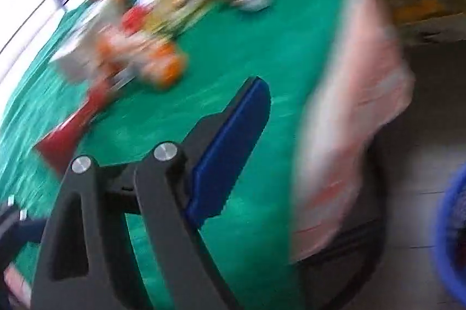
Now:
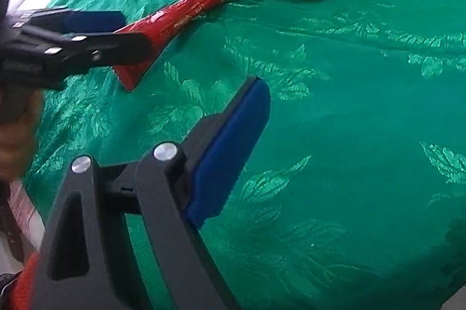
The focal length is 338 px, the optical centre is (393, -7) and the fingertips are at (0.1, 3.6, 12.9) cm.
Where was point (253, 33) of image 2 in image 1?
[130, 122]
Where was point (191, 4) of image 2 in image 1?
[88, 107]
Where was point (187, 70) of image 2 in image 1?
[95, 156]
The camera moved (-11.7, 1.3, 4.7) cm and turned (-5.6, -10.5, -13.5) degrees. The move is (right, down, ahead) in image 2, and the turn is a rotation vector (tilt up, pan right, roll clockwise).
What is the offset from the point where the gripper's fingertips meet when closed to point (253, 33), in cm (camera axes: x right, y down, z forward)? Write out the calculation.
In image 1: (130, 122)
Lens distortion: too large to triangulate
Depth by eye: about 22.7 cm
Right of the camera: about -10.1 cm
Down from the camera: about 2.9 cm
From the fingertips = (right, down, depth) - fingertips = (-10.1, 2.9, 22.7) - (0.1, 3.6, 12.9) = (-10.2, -0.7, 9.8) cm
Between the fingers? no
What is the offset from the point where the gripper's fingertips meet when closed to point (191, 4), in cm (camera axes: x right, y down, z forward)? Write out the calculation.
In image 1: (88, 107)
Lens distortion: too large to triangulate
Depth by eye: about 21.8 cm
Right of the camera: about -15.1 cm
Down from the camera: about 0.9 cm
From the fingertips = (right, down, depth) - fingertips = (-15.1, 0.9, 21.8) - (0.1, 3.6, 12.9) = (-15.2, -2.7, 8.9) cm
Between the fingers? no
